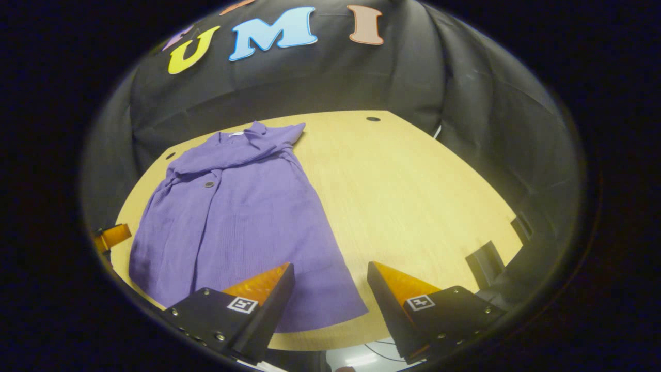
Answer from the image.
From where this photo was taken, how far away is the surface at (245, 258), in meters? -> 0.167
what depth is the surface at (458, 241) at
Report lengths in meters. -> 0.180
In this photo, does the surface at (404, 249) lie less than 0.4 m from the point the shot was taken from? Reply YES or NO. -> YES.
What margin of depth does the surface at (292, 130) have over the surface at (289, 312), in meters? -> 0.283
Which is at a greater distance from the camera, the surface at (347, 165) or the surface at (225, 264)? -> surface at (347, 165)
The surface at (289, 312) and the surface at (404, 249): distance, in meters? -> 0.160
